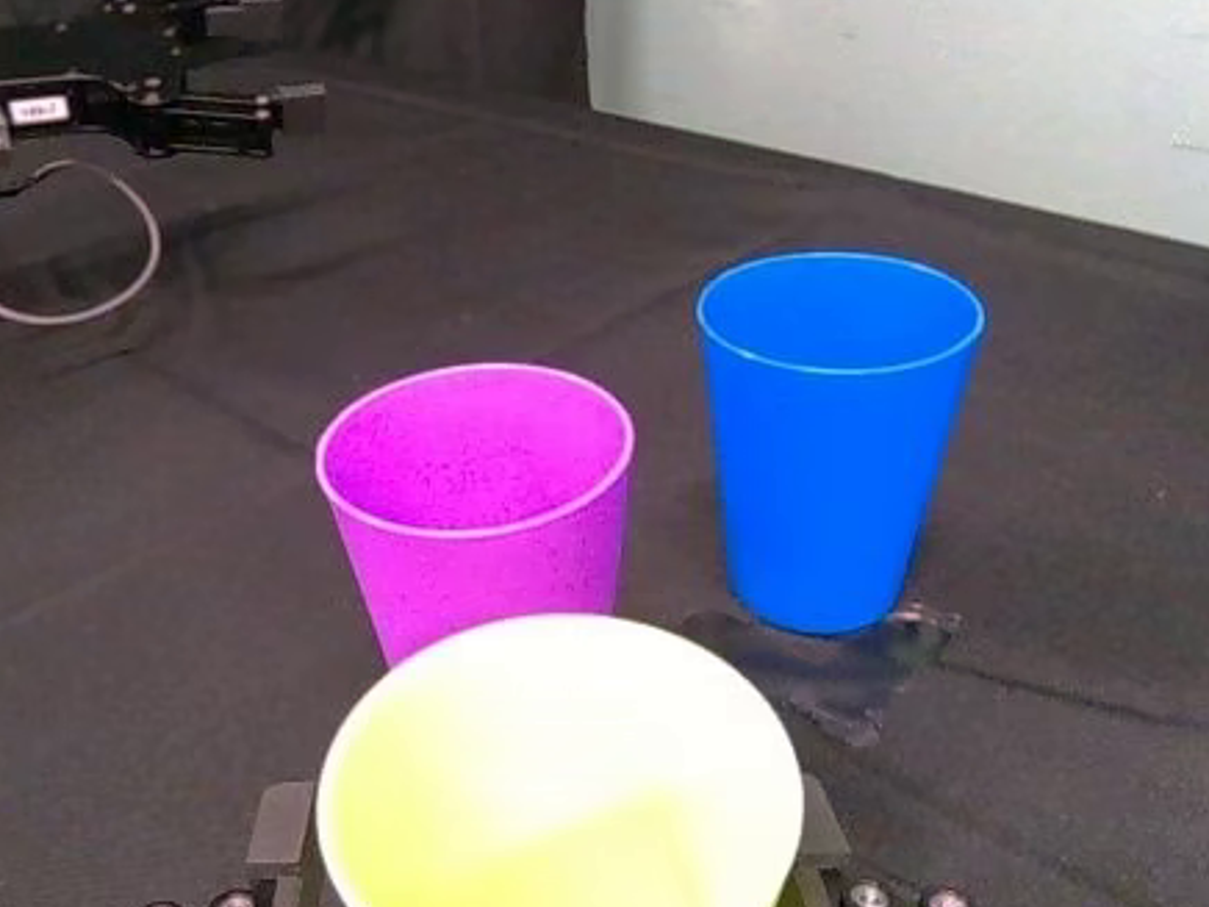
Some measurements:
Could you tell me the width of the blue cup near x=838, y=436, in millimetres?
52 mm.
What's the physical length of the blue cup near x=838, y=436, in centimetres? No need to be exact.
10 cm.
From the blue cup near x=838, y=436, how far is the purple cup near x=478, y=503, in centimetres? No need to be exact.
8 cm.
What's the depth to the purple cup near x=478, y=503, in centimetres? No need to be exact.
26 cm.
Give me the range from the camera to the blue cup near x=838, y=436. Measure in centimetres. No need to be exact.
24 cm.
